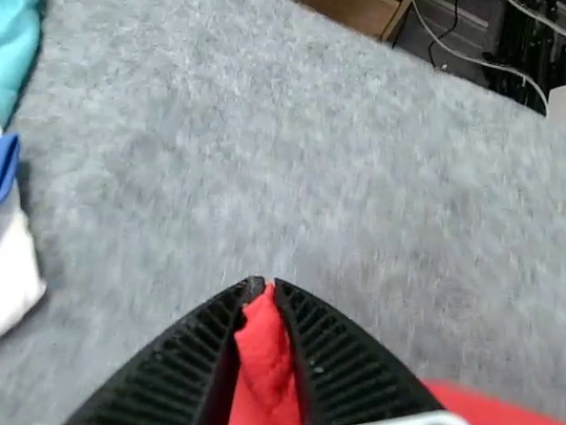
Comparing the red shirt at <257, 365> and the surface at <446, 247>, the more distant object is the surface at <446, 247>.
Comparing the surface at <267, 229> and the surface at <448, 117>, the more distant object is the surface at <448, 117>.
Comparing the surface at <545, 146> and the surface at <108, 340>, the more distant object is the surface at <545, 146>.
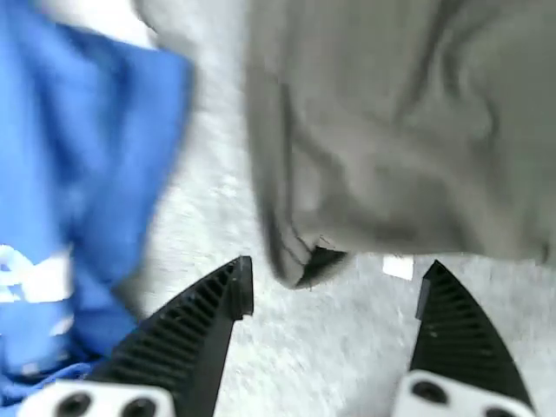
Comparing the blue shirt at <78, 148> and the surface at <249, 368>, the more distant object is the surface at <249, 368>.
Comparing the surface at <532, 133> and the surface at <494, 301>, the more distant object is the surface at <494, 301>.
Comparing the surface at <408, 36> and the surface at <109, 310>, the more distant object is the surface at <109, 310>.
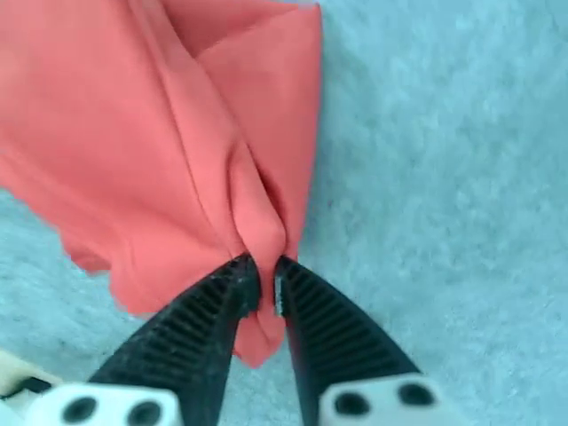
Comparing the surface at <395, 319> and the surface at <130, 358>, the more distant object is the surface at <395, 319>.
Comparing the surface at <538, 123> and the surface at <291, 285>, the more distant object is the surface at <538, 123>.
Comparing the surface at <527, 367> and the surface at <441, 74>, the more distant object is the surface at <527, 367>.
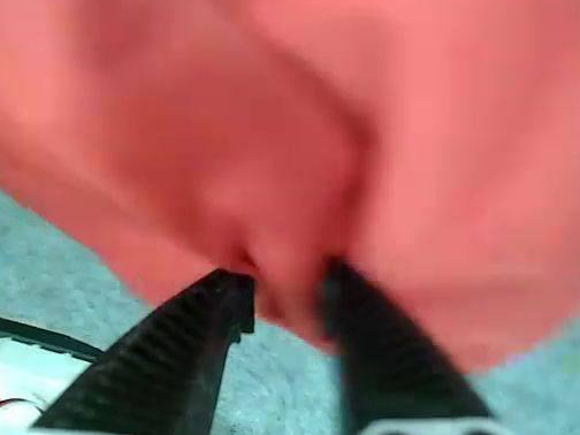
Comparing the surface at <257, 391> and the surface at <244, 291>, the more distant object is the surface at <257, 391>.
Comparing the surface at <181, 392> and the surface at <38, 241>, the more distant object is the surface at <38, 241>.
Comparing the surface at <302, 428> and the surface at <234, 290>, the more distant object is the surface at <302, 428>.
